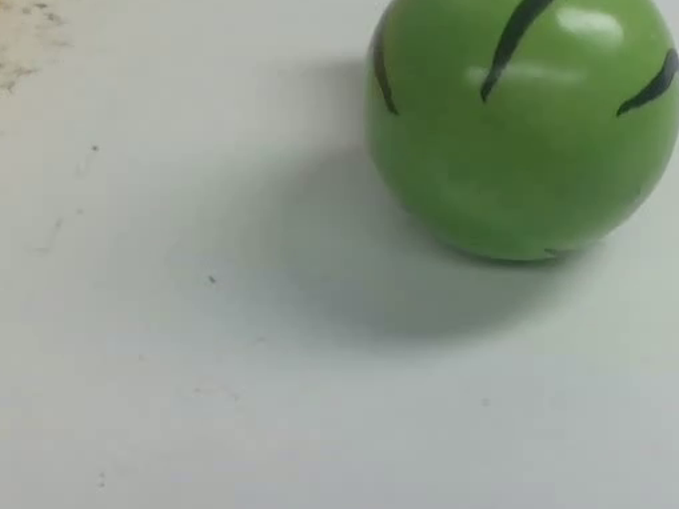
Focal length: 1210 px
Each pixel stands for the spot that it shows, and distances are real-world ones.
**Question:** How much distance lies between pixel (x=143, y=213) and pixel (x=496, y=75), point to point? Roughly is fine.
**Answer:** Straight line: 11 centimetres.

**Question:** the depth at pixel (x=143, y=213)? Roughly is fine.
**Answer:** Approximately 31 centimetres.

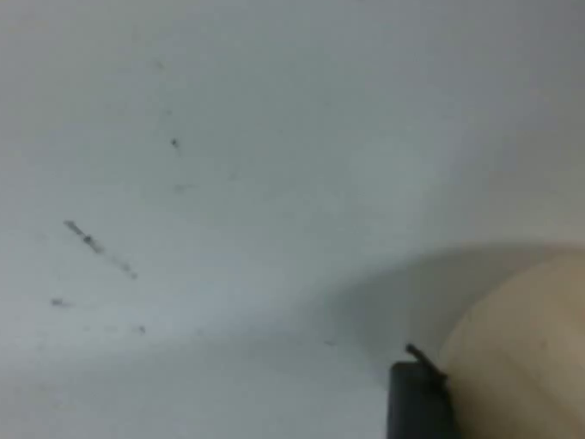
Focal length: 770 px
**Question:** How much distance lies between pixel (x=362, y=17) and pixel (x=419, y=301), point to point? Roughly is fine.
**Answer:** Straight line: 5 centimetres.

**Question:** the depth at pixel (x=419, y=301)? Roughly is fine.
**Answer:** Approximately 13 centimetres.

